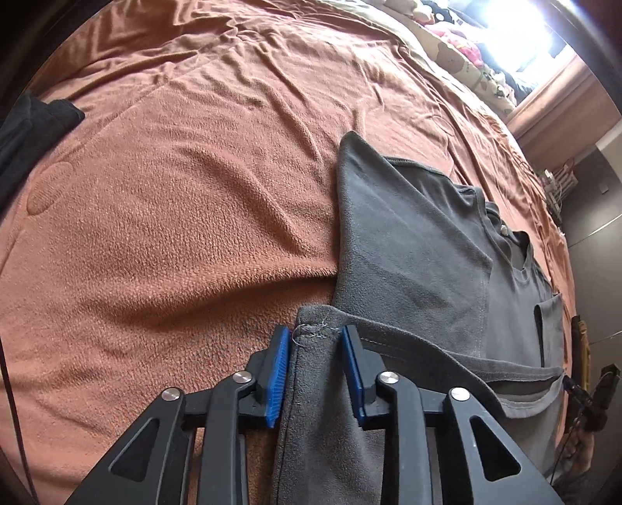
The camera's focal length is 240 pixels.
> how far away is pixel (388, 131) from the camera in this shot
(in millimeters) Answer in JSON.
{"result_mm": 263}
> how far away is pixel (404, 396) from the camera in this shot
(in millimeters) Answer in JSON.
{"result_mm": 64}
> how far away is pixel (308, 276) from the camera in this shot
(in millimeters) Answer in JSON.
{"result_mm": 131}
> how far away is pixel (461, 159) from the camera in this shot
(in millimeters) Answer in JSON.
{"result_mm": 329}
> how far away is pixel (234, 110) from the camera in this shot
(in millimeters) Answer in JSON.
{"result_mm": 181}
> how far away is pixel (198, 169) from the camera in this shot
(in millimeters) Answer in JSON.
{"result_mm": 141}
